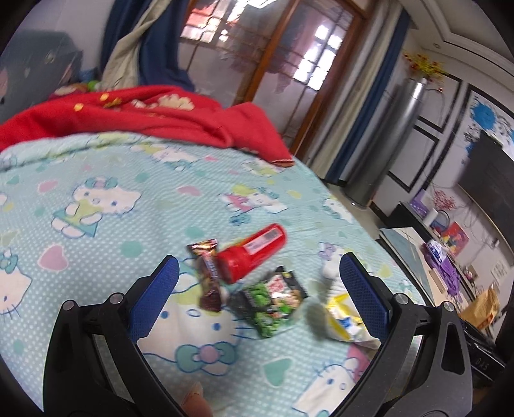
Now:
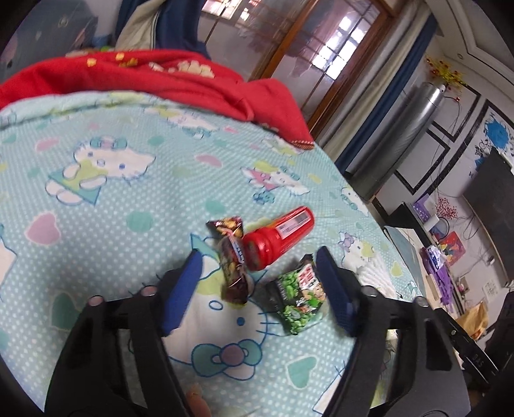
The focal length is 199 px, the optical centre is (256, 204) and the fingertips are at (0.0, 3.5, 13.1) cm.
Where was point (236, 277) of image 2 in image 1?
[210, 290]
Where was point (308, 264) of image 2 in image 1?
[276, 275]
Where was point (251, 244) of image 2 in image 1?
[223, 261]
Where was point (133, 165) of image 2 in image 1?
[123, 201]
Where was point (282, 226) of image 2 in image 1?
[251, 243]
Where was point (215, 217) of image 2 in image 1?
[194, 241]
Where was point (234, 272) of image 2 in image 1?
[208, 285]
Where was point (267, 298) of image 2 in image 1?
[241, 307]
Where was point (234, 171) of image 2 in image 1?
[213, 198]
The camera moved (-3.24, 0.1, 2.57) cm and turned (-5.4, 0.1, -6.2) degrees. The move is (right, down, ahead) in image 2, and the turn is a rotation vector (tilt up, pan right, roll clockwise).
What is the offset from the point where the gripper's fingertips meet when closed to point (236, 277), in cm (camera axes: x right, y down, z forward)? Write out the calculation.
Match in image 1: (210, 290)
Lens distortion: too large to triangulate
Depth by eye ≈ 13.6 cm
Right of the camera ≈ -1.5 cm
Down from the camera ≈ 5.3 cm
From the fingertips = (right, down, depth) − fingertips = (-1.5, 5.3, 13.6) − (0.0, 3.5, 13.1) = (-1.5, 1.8, 0.5) cm
Would closing now pinch that exact spot? no
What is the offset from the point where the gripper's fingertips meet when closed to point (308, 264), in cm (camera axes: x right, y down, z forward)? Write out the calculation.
Match in image 1: (276, 275)
Lens distortion: small
With the camera's turn undone = (276, 275) rotated by (5.4, -0.1, 6.2) degrees = (269, 256)
Parallax in x = 269 − 308 = -39 px
Pixels from centre = 269 − 256 = 13 px
Depth = (focal length × move right − pixels from centre × move ahead) / parallax = (199 × (-3.24) − 13 × 2.57) / (-39) = (-644.76 − 33.41) / (-39) = -678.17 / (-39) = 17.4 cm
Right of the camera ≈ 4.8 cm
Down from the camera ≈ 5.6 cm
From the fingertips = (right, down, depth) − fingertips = (4.8, 5.6, 17.4) − (0.0, 3.5, 13.1) = (4.8, 2.1, 4.3) cm
Would closing now pinch that exact spot? no
